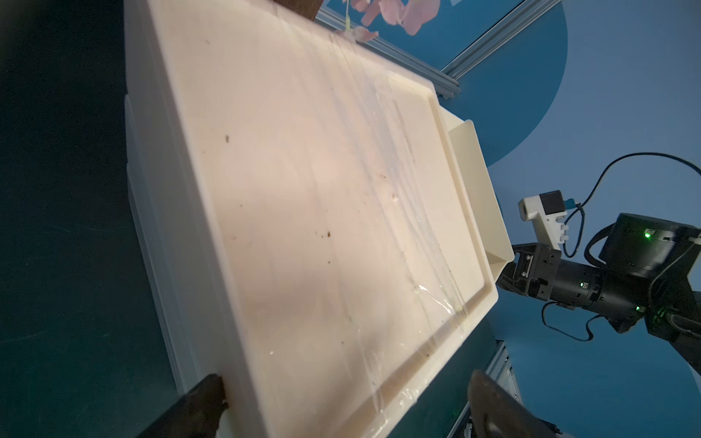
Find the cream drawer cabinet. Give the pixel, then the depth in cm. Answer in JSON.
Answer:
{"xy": [322, 208], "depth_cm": 10.3}

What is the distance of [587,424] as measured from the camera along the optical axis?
594mm

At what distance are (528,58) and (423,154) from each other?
600 millimetres

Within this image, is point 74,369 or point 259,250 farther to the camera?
point 74,369

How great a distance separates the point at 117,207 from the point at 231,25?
225 mm

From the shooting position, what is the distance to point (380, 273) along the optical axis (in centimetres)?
11.7

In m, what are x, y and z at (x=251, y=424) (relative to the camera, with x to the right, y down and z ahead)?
(-0.030, 0.055, 0.077)

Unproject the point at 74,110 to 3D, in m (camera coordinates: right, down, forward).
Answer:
(-0.250, -0.109, 0.227)

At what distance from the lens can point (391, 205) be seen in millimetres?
133

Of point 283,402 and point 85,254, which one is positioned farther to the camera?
point 85,254

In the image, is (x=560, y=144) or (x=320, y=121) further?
(x=560, y=144)

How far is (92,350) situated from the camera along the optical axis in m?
0.201

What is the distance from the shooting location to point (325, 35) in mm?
125

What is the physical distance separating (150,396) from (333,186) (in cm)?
25.1

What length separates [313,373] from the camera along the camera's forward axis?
0.085 m

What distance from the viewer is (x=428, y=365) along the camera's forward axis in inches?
4.84

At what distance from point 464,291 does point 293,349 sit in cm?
12.8

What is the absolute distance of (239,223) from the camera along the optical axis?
0.264ft
